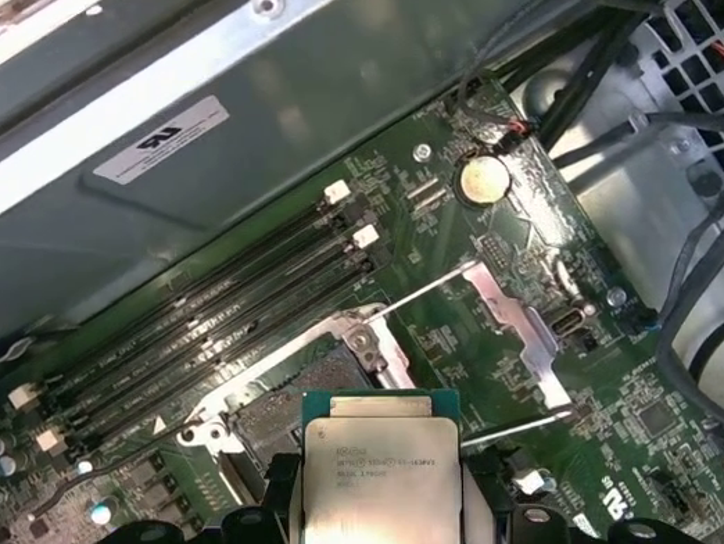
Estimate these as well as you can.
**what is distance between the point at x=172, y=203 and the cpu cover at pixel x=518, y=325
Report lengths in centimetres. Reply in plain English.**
~14.5 cm

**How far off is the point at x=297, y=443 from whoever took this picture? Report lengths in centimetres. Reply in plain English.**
Somewhere near 22.6 cm.

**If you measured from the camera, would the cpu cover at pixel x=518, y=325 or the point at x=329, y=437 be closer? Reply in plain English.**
It's the point at x=329, y=437.

